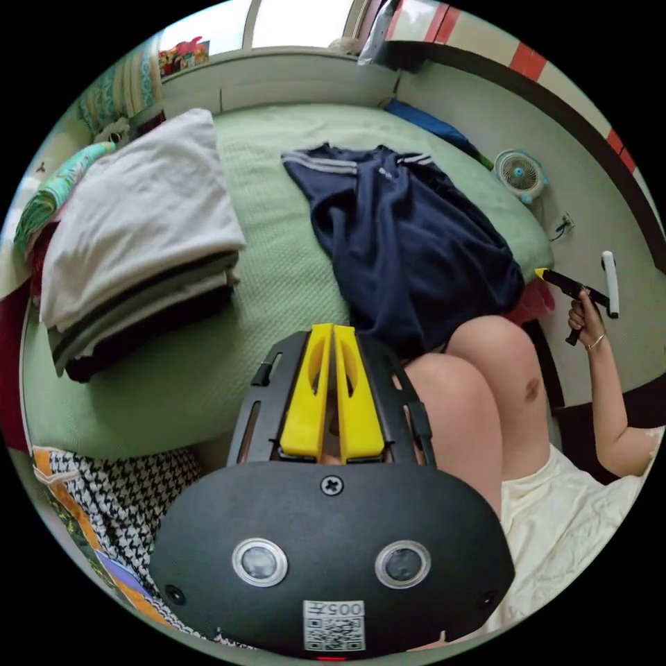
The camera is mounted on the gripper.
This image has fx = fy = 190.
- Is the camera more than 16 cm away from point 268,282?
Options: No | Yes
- Yes
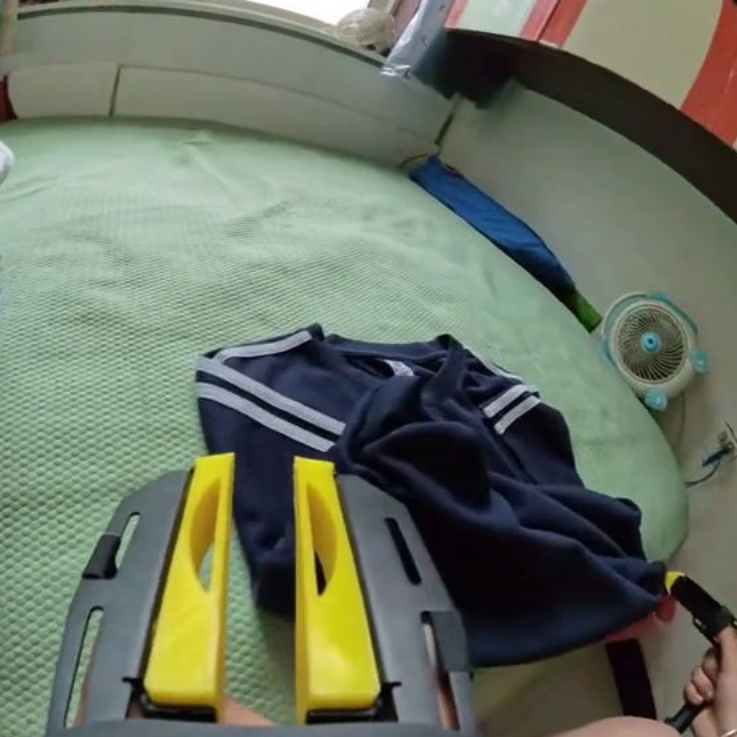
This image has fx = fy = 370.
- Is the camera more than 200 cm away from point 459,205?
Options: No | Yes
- No
